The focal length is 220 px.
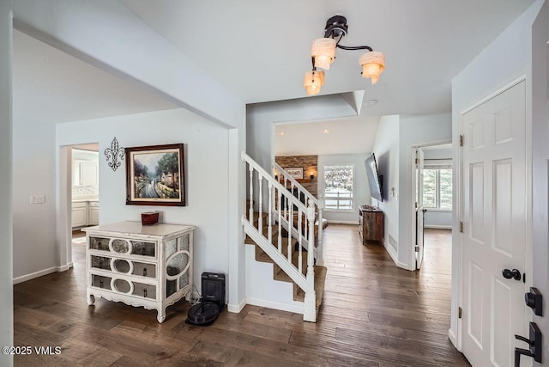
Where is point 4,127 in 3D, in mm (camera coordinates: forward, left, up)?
(773, 931, 192)

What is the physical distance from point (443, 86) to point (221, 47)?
2.14 metres

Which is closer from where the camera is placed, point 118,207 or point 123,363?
point 123,363

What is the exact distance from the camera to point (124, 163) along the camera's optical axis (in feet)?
10.0

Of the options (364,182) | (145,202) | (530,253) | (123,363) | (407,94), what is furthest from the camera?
(364,182)

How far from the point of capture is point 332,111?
302 centimetres

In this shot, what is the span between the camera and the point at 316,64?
116cm

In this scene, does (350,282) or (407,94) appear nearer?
(407,94)

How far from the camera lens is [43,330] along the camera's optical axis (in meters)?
2.15

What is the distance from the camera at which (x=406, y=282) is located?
10.5ft

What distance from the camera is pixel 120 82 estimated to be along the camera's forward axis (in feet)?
6.96

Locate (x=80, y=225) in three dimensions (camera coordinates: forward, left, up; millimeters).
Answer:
(6355, 5511, -1192)

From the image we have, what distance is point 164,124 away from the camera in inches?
114

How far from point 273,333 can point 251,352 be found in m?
0.30

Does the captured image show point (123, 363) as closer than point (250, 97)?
Yes

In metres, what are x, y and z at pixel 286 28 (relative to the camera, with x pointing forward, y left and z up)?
(1.38, -0.08, 0.95)

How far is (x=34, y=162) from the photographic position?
3420mm

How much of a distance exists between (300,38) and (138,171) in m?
2.61

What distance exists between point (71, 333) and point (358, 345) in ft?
8.78

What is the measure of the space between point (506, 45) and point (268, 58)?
152cm

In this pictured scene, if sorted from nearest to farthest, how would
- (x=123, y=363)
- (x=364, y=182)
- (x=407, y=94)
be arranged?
(x=123, y=363) → (x=407, y=94) → (x=364, y=182)

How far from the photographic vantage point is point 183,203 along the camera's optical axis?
2.78m

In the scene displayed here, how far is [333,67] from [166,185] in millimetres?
2339
